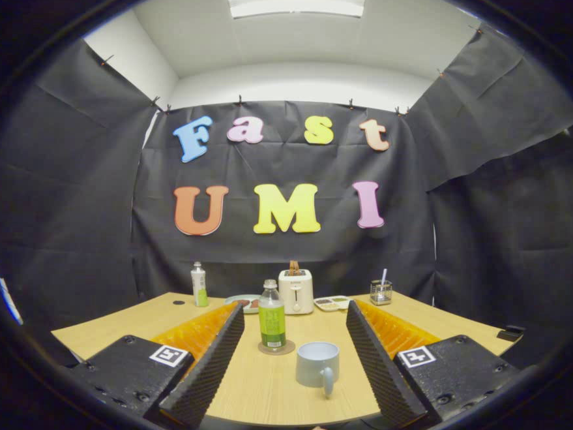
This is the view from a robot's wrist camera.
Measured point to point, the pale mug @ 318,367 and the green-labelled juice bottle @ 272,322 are nineteen centimetres apart.
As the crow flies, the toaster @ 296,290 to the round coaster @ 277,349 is thirty-one centimetres.
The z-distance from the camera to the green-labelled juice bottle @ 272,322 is forty-two centimetres.
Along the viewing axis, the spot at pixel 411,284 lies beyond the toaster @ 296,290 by thirty-one centimetres.
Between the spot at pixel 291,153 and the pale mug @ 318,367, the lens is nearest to the pale mug @ 318,367.
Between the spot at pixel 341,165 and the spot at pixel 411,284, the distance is ninety-one centimetres.
